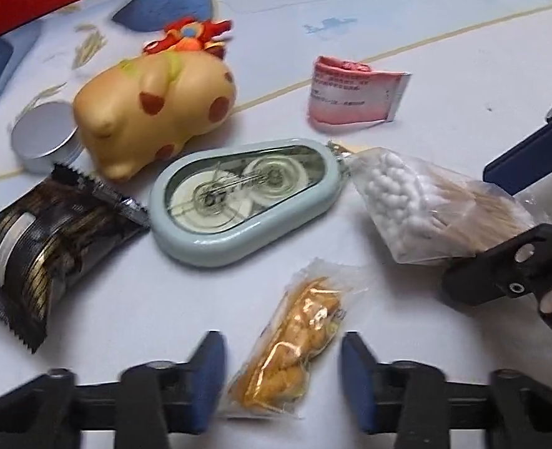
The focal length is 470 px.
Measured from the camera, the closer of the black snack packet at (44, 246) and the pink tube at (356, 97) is the black snack packet.
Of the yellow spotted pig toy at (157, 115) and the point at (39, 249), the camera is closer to the point at (39, 249).
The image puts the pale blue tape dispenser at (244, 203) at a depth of 7.5 inches.
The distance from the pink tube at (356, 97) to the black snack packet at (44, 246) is 6.0 inches.
